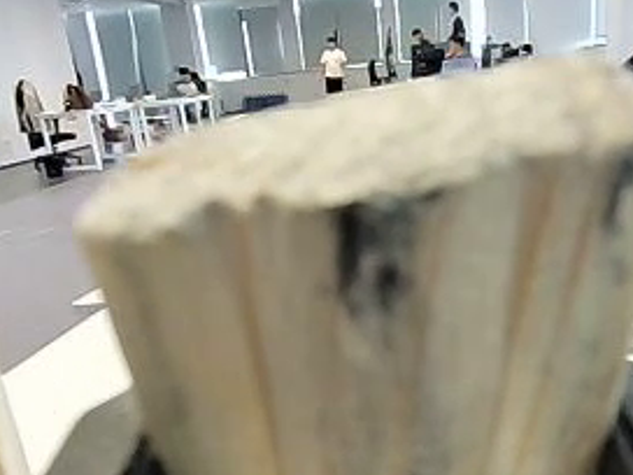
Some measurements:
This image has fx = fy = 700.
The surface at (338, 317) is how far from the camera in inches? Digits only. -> 2.2
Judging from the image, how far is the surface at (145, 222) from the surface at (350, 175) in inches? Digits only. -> 0.7
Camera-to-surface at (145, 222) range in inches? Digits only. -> 2.2
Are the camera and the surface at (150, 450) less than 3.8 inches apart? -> yes
